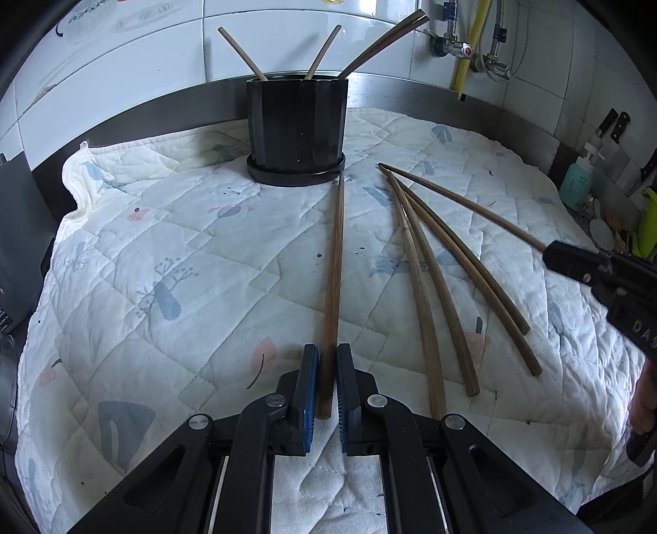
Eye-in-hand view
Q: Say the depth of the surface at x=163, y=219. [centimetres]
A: Somewhere near 20.1 centimetres.
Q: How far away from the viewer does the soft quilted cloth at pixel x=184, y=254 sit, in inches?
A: 6.8 inches or so.
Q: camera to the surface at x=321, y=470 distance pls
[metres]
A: Roughly 0.092 metres from the viewpoint.
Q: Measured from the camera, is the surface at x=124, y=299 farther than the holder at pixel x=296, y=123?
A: No.
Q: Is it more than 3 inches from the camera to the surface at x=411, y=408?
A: Yes.
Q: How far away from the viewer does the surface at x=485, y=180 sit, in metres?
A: Depth: 0.302 metres.
